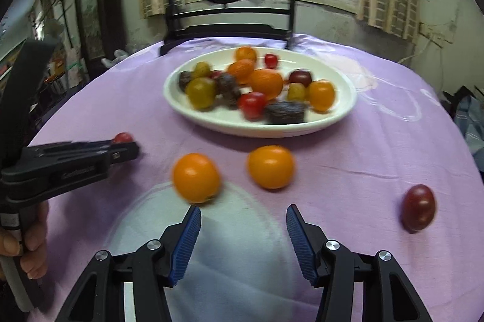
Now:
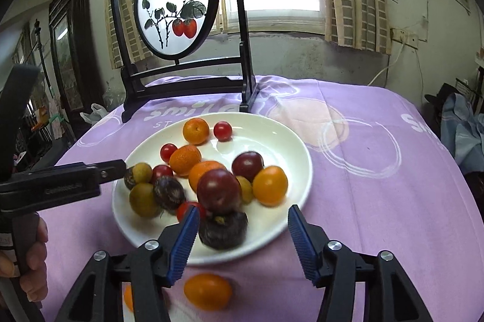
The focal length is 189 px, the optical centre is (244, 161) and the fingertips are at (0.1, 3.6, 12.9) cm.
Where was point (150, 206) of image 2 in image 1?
[210, 96]
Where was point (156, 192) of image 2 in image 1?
[220, 83]
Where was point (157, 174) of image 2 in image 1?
[213, 76]
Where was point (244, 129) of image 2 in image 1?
[290, 62]
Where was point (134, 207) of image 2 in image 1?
[191, 99]
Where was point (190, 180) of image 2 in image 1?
[247, 83]
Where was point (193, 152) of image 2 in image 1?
[249, 66]
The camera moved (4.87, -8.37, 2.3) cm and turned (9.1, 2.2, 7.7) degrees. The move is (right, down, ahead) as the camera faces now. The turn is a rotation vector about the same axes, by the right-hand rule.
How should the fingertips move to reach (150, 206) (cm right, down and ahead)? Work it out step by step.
In image 1: (210, 96)
Lens distortion: too large to triangulate
Depth by eye ≈ 18.4 cm
Right of the camera ≈ -10.2 cm
Down from the camera ≈ 4.9 cm
Offset = (right, down, depth) − fingertips = (-10.2, 4.9, 18.4) − (0.1, 3.6, 12.9) = (-10.3, 1.3, 5.5) cm
Between the fingers? no
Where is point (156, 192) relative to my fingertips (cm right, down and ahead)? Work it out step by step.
In image 1: (220, 83)
Lens distortion: too large to triangulate
Depth by eye ≈ 18.3 cm
Right of the camera ≈ -9.3 cm
Down from the camera ≈ 3.3 cm
Offset = (right, down, depth) − fingertips = (-9.3, 3.3, 18.3) − (0.1, 3.6, 12.9) = (-9.4, -0.3, 5.4) cm
Between the fingers? no
